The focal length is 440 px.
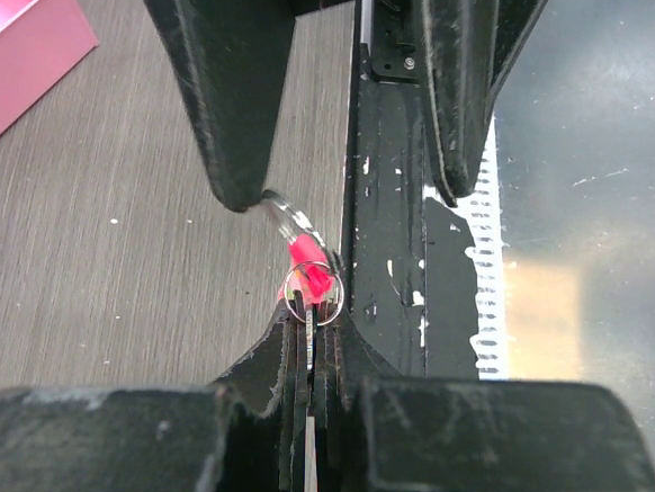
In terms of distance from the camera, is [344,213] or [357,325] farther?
[344,213]

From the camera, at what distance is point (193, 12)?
3.94 inches

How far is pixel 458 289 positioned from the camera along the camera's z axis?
364 mm

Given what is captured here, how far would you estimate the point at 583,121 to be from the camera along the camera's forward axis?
1.381ft

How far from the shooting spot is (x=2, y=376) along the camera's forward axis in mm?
322

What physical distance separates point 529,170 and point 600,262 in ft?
0.330

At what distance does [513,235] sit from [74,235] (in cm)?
36.8

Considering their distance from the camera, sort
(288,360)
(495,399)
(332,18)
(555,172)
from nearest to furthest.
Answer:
1. (495,399)
2. (288,360)
3. (555,172)
4. (332,18)

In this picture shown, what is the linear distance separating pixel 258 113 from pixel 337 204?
10.17 inches

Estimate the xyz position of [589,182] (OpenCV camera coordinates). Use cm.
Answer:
(23.8, -5.7, 40.2)

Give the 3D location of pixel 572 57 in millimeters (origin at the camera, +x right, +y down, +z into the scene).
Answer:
(244, -187, 442)

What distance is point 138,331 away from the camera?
1.110 feet

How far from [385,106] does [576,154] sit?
183 millimetres

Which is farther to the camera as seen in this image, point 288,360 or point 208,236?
point 208,236

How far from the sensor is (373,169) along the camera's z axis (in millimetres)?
392

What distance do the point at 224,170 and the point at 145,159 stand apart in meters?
0.306

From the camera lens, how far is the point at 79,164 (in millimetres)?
375

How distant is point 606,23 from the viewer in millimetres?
457

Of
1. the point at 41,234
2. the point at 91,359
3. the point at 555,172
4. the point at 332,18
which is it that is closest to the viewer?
the point at 91,359

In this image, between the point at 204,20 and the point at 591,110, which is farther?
the point at 591,110

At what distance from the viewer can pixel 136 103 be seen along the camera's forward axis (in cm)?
39.5

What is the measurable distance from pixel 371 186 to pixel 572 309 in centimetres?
19.7

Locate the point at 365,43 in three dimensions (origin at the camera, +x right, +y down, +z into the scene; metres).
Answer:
(0.036, -0.196, 0.431)
